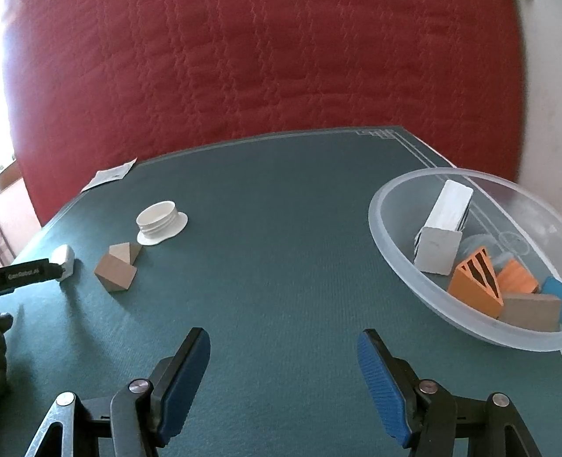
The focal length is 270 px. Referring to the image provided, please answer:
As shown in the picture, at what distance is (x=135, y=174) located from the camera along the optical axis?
0.537 m

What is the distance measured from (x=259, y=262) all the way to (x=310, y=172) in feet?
0.626

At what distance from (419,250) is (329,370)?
0.105 meters

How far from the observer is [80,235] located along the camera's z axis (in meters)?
0.345

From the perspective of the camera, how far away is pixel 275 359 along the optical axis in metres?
0.151

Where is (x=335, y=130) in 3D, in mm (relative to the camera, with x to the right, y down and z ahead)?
(116, -214, 551)

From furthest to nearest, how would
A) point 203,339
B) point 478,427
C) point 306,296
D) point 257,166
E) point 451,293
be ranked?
point 257,166, point 306,296, point 451,293, point 203,339, point 478,427

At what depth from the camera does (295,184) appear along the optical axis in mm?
349

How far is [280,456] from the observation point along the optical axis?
100mm

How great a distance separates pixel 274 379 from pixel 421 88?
2.306ft

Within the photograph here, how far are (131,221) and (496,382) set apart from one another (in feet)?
1.416

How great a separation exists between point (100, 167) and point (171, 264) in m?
0.623

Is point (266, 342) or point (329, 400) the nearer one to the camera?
point (329, 400)

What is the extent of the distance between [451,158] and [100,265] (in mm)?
813

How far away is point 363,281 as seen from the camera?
195 millimetres

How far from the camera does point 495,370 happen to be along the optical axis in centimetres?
11.0

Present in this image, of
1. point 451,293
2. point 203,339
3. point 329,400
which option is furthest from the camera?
point 451,293

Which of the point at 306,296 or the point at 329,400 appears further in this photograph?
the point at 306,296

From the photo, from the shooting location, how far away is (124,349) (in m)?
0.166

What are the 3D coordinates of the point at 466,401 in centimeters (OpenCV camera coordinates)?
(6.1, 5.3, 5.8)

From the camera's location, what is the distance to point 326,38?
1.663ft

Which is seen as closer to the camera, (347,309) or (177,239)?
(347,309)

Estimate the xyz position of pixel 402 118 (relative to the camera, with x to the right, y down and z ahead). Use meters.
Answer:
(0.304, -0.286, 0.597)
